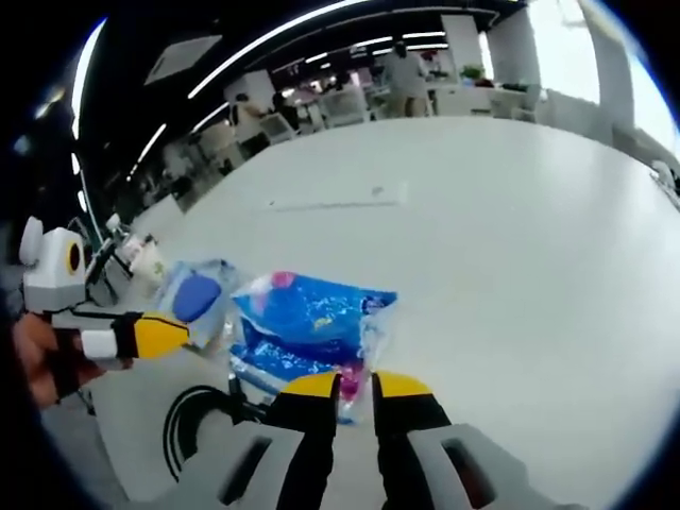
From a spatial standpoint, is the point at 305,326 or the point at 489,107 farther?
the point at 489,107

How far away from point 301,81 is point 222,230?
3361 mm

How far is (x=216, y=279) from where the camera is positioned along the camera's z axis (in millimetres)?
264

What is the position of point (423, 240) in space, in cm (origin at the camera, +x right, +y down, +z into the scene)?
(7.4, -2.5, 22.2)

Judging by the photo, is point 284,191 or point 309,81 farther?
point 309,81

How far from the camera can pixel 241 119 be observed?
7.450 ft

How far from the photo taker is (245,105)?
7.128 ft

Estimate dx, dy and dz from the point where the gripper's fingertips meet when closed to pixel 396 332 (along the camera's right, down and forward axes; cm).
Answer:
(2.4, -0.5, 3.5)

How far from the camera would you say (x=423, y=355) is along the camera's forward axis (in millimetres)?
144

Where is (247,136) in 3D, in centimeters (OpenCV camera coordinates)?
(-141.0, -175.3, 245.3)

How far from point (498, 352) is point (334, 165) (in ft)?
1.471

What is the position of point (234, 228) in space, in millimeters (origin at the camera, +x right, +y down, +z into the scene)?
(-216, -68, 374)

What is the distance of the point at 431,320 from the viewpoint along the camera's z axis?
16.1 centimetres

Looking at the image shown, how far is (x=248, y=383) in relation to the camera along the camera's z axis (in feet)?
0.526

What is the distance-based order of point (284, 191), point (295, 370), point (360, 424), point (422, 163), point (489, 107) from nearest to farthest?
point (360, 424)
point (295, 370)
point (422, 163)
point (284, 191)
point (489, 107)

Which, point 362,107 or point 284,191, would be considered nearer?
point 284,191

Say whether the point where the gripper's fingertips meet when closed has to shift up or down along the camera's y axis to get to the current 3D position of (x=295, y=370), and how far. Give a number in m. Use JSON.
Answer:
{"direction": "down", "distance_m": 0.024}

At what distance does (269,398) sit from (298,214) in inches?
10.36

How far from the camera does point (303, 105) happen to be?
270.9 cm

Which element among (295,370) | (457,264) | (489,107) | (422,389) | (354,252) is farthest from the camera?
(489,107)

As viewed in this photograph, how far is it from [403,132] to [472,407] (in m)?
0.625

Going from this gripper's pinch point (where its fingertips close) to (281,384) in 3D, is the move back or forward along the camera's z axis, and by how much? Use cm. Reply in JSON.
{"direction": "forward", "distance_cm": 2.3}

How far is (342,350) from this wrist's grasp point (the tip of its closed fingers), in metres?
0.019

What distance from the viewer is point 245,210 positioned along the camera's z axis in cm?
41.8

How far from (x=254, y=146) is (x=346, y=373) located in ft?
10.810

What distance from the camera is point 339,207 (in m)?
0.311

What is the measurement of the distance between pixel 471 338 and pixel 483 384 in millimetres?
36
